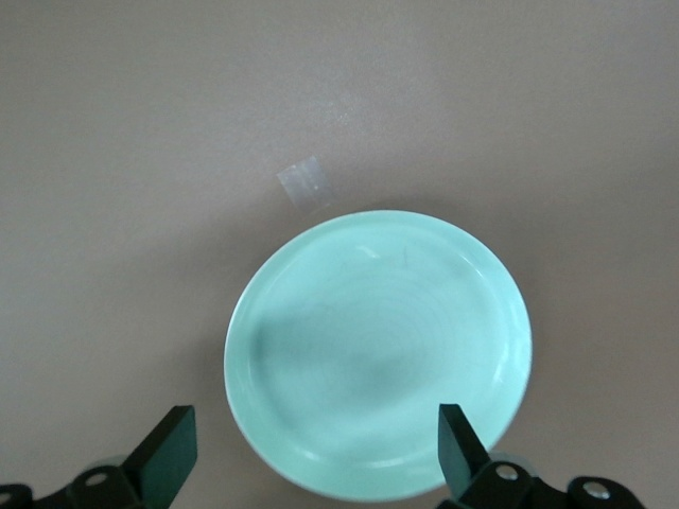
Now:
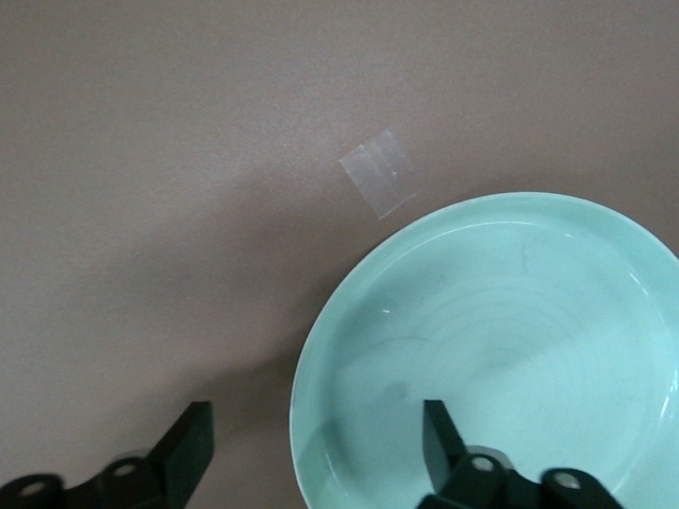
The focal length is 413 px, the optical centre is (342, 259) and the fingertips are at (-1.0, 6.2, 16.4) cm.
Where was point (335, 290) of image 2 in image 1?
[263, 265]
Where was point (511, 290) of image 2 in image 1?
[394, 278]
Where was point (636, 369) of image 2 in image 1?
[481, 344]
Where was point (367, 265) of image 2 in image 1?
[288, 250]
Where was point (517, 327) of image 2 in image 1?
[397, 304]
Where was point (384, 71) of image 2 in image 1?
[314, 114]
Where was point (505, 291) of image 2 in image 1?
[390, 278]
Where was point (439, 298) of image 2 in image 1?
[341, 279]
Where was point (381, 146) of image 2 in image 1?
[308, 167]
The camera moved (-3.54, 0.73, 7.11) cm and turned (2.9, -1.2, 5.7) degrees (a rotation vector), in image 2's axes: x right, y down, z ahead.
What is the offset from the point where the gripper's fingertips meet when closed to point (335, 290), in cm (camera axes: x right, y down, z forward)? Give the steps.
Match in image 1: (263, 265)
Lens distortion: small
With the camera's turn undone = (263, 265) rotated by (-2.9, 1.2, -5.7) degrees = (274, 293)
Shift in x = 274 - 335 = -61 px
Pixels from centre = 274 - 342 = -68 px
Depth = (focal length * move right - pixels from centre * move ahead) / shift = (413 * (-3.54) - (-68) * 7.11) / (-61) = (-1462.02 - (-483.48)) / (-61) = -978.54 / (-61) = 16.0 cm
Right of the camera = (x - centre x) * depth / focal length = (335 - 342) * 16.0 / 413 = -0.3 cm
Down from the camera = (y - centre y) * depth / focal length = (290 - 259) * 16.0 / 413 = 1.2 cm
From the fingertips = (right, down, depth) - fingertips = (-0.3, 1.2, 16.0) - (-1.0, 6.2, 16.4) = (0.7, -5.0, -0.4) cm
Between the fingers? no
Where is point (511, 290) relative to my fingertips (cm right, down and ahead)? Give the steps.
Match in image 1: (394, 278)
Lens distortion: small
With the camera's turn undone = (394, 278) rotated by (-2.9, 1.2, -5.7) degrees = (406, 293)
Shift in x = 406 - 511 = -105 px
Pixels from centre = 406 - 342 = 64 px
Depth = (focal length * move right - pixels from centre * move ahead) / shift = (413 * (-3.54) - 64 * 7.11) / (-105) = (-1462.02 - 455.04) / (-105) = -1917.06 / (-105) = 18.3 cm
Right of the camera = (x - centre x) * depth / focal length = (511 - 342) * 18.3 / 413 = 7.5 cm
Down from the camera = (y - centre y) * depth / focal length = (290 - 259) * 18.3 / 413 = 1.4 cm
From the fingertips = (right, down, depth) - fingertips = (7.5, 1.4, 18.3) - (-1.0, 6.2, 16.4) = (8.5, -4.8, 1.9) cm
Between the fingers? no
